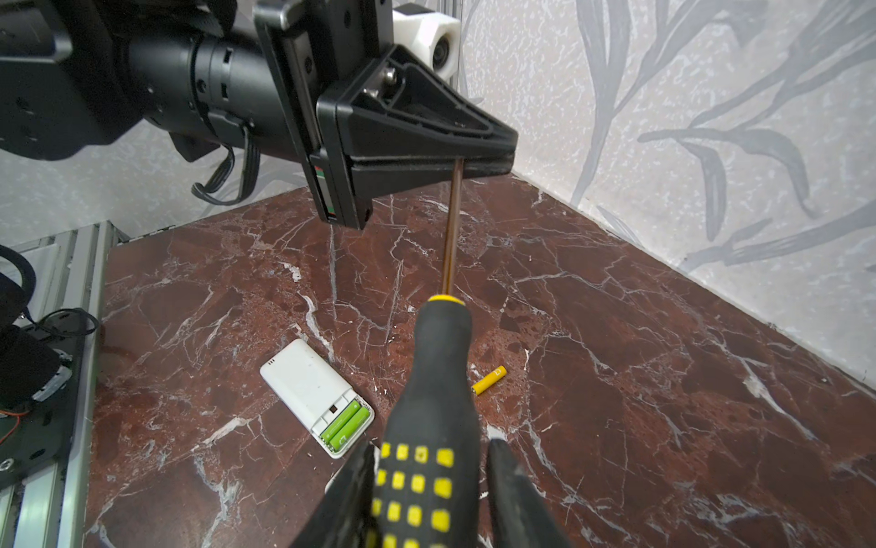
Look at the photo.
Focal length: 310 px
Would a small rightward shift of the gripper, as seen by the wrist camera, take it toward or away from the yellow battery at (497, 373)?
Options: toward | away from
Answer:
toward
To get the yellow battery at (497, 373) sharp after focusing on the screwdriver at (424, 503), would the focus have to move farther out?
Options: yes | no
Answer:
yes
